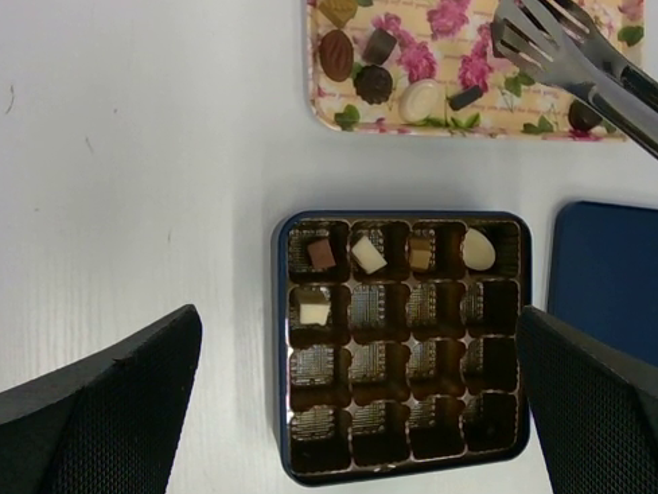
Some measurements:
Judging by eye, the chocolates near (374, 82) are 39.7 centimetres from the camera.
In this image, the navy lid near (638, 287) is behind the box near (285, 338) by roughly 11.3 centimetres.
The z-distance from the camera to the surface at (26, 137) is 36.0 centimetres.
A straight line from the surface at (26, 137) to the chocolates near (374, 82) would be 24.0 centimetres long.
The surface at (349, 291) lies at roughly 37.0 centimetres from the camera.
In camera coordinates, the surface at (342, 147) has a depth of 40.1 centimetres.
The surface at (250, 205) sits 38.9 centimetres from the camera.
